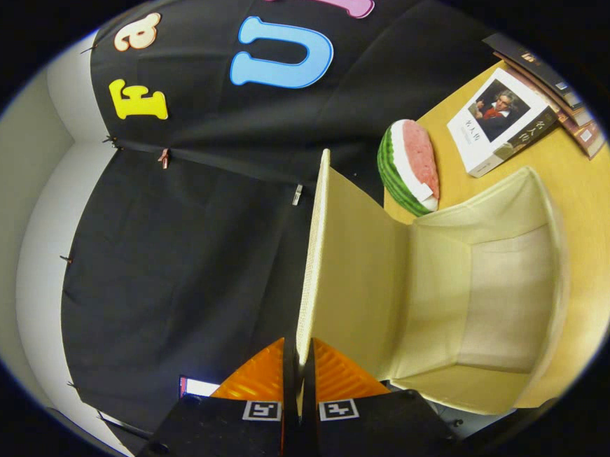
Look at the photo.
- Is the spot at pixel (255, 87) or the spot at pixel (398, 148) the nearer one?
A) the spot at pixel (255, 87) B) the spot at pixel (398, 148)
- B)
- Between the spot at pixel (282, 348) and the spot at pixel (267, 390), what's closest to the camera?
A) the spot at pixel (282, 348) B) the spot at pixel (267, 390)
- B)
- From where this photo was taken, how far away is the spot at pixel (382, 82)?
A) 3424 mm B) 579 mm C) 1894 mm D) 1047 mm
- B)
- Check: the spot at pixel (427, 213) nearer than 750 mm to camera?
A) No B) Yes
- B)
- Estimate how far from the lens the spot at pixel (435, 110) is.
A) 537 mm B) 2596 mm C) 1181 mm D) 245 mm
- A)
